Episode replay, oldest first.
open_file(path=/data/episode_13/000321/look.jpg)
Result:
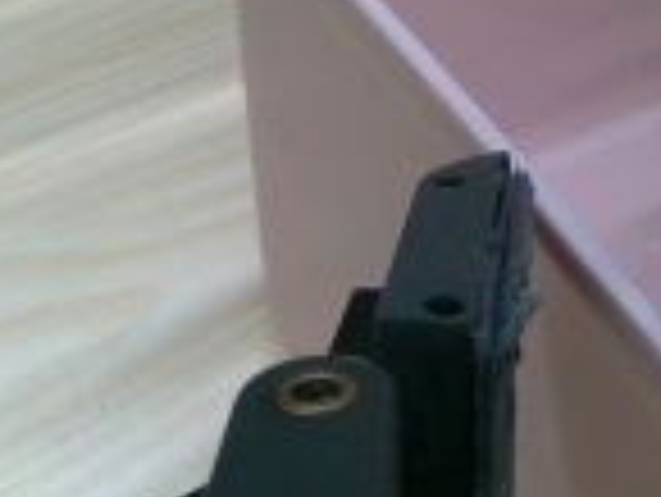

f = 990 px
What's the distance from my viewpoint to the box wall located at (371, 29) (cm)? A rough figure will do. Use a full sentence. In this image, the depth of the box wall located at (371, 29) is roughly 12 cm.
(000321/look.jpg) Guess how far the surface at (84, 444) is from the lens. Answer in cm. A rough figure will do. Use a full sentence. The surface at (84, 444) lies at roughly 23 cm from the camera.
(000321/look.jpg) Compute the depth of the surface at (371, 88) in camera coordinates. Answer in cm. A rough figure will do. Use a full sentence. The camera sees the surface at (371, 88) at a depth of 13 cm.
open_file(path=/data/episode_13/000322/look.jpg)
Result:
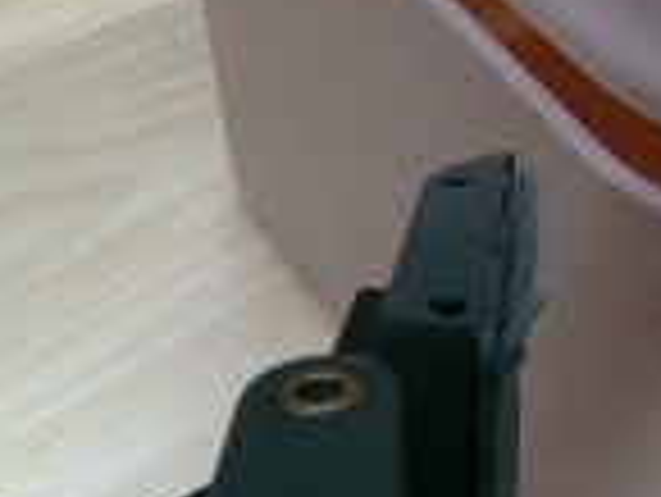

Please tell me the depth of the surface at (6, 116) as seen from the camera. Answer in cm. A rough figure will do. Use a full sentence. From the lens, the surface at (6, 116) is about 29 cm away.
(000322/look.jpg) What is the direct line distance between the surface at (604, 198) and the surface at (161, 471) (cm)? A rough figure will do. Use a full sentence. The distance from the surface at (604, 198) to the surface at (161, 471) is 15 cm.
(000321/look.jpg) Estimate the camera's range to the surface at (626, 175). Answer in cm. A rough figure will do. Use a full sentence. The scene depth at the surface at (626, 175) is 26 cm.
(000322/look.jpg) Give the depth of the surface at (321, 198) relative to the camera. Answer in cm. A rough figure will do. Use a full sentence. The surface at (321, 198) has a depth from the camera of 22 cm.
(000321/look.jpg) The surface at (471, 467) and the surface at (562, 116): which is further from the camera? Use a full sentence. Given the surface at (471, 467) and the surface at (562, 116), the farther one from the lens is the surface at (562, 116).
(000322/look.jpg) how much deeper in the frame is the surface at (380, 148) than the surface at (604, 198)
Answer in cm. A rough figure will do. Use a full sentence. From the viewpoint, the surface at (380, 148) is farther than the surface at (604, 198) by approximately 7 cm.
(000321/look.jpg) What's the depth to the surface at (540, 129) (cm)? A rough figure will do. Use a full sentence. The surface at (540, 129) is at a depth of 26 cm.
